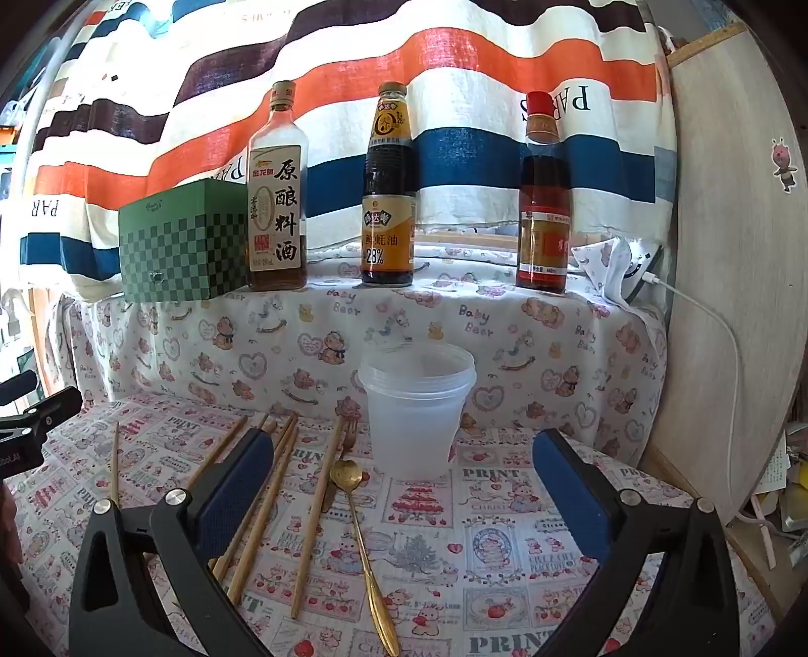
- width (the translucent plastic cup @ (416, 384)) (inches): 3.0
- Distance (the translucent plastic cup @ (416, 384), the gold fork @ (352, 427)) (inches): 5.7
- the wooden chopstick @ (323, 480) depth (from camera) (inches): 9.4
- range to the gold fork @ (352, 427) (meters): 0.327
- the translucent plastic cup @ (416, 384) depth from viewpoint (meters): 0.216
